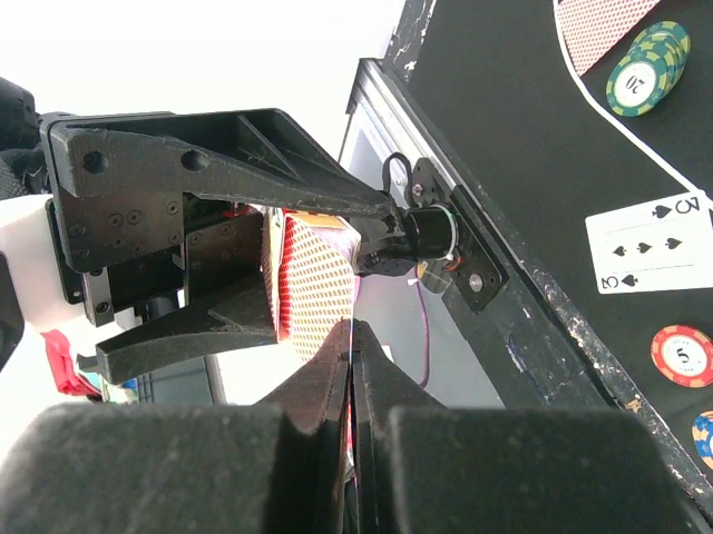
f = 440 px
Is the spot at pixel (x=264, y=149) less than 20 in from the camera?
Yes.
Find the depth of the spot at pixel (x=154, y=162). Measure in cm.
Approximately 15.7 cm.
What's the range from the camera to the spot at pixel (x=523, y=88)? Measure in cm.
Somewhere near 39.4 cm.
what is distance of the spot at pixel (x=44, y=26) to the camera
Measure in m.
It's 0.480 m away.
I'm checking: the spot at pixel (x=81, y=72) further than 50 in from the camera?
No.
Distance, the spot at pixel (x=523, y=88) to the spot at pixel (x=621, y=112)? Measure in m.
Roughly 0.117 m in a straight line.
